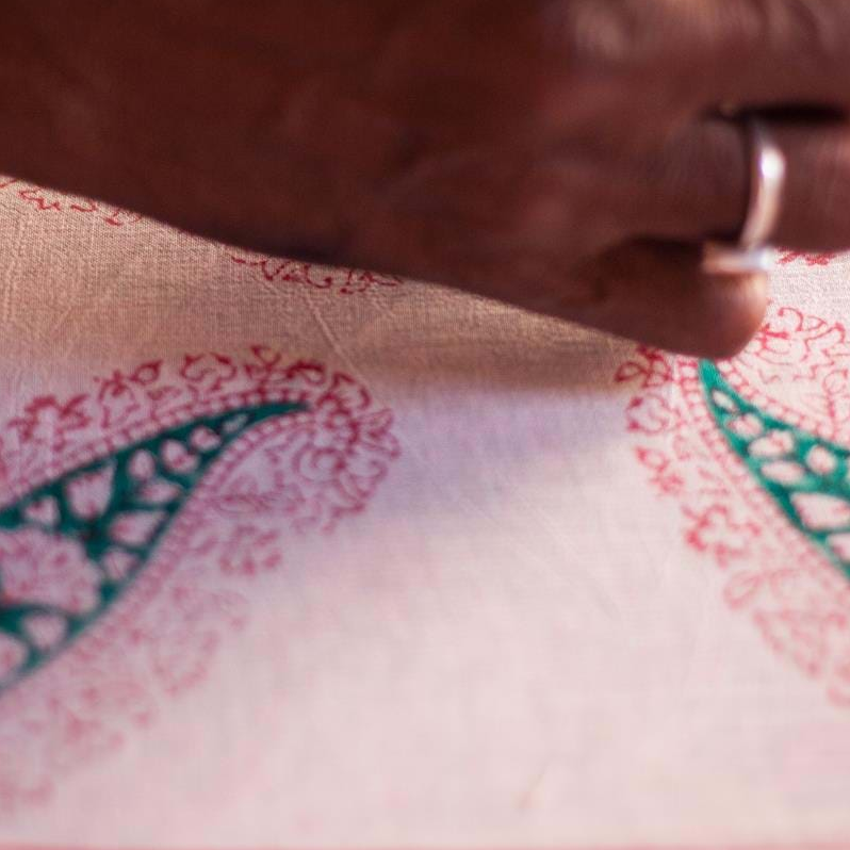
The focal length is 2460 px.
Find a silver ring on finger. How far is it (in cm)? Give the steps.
Location: (754, 209)
Opposite edges: (738, 274), (766, 127)
Apparent size = sqrt((766 - 738)^2 + (274 - 127)^2) = 150 px
True size ≈ 1.7 cm
Depth = focal length * true size / apparent size = 2460 * 1.7 / 150 = 27.9 cm
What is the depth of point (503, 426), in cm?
30.4
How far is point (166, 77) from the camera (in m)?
0.289
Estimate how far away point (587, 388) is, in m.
0.309
